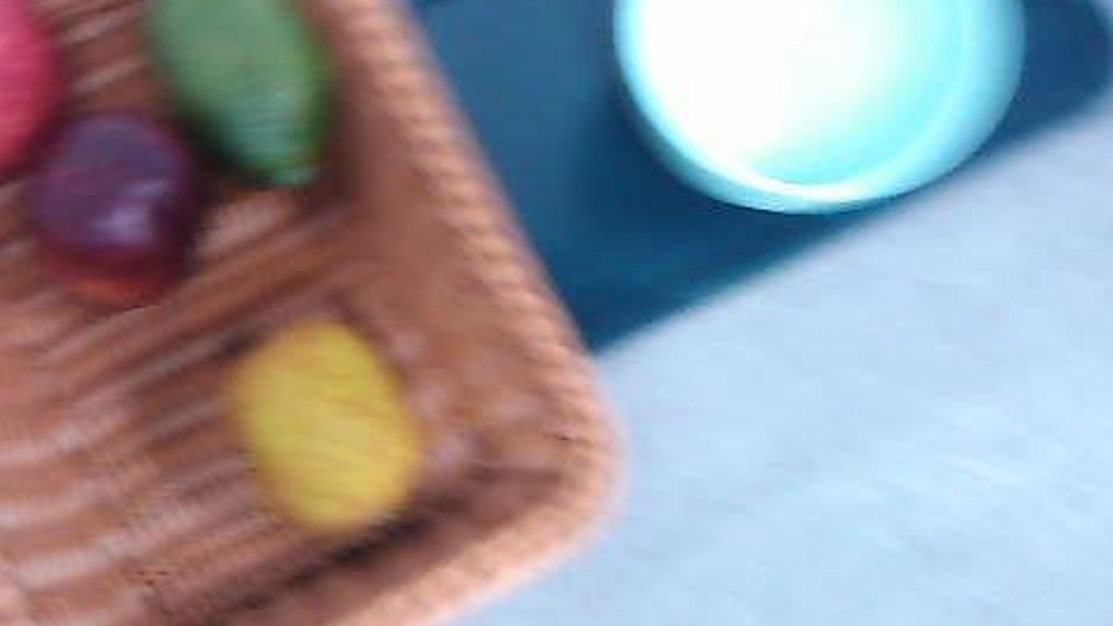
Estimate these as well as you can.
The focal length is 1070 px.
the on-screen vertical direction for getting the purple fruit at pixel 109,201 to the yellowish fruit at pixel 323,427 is down
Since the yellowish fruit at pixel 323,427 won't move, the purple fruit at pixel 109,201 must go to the right in the image to meet it.
